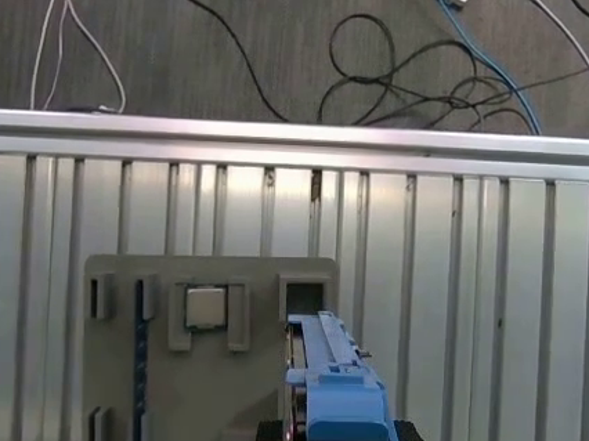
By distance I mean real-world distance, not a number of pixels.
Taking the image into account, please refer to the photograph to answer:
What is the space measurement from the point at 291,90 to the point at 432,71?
0.344 metres

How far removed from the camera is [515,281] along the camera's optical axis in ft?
1.513

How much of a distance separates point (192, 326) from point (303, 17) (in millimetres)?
1067

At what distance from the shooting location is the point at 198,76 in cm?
132.3

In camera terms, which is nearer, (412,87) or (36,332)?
(36,332)

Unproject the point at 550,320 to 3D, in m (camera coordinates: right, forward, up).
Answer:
(0.218, 0.460, -0.085)

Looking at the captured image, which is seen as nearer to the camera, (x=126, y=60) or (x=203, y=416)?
(x=203, y=416)

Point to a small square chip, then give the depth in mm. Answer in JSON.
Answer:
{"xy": [203, 306], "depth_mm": 439}

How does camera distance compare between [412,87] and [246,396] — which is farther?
[412,87]

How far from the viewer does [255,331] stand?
1.464 ft

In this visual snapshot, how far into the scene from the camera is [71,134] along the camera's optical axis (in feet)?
1.524

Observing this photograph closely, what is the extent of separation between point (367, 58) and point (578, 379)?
102.0 centimetres

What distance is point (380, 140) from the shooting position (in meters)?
0.465

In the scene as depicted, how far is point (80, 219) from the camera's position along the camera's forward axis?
46.2 centimetres

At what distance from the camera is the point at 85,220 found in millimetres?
459

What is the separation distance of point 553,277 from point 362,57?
97.6 centimetres

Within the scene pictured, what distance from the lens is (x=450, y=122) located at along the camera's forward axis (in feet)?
4.331

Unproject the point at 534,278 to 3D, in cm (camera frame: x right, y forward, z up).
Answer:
(20.3, 46.2, -4.9)
